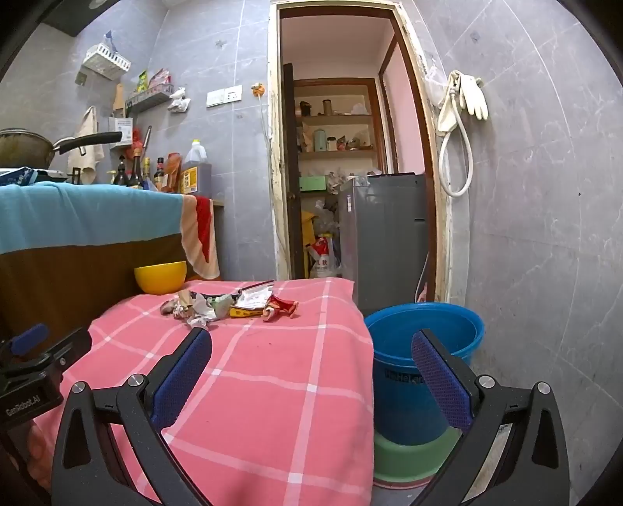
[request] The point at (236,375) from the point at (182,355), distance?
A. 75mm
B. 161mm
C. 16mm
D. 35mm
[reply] B
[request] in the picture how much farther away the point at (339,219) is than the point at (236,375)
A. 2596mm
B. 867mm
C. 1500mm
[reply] C
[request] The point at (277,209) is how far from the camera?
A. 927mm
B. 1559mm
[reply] A
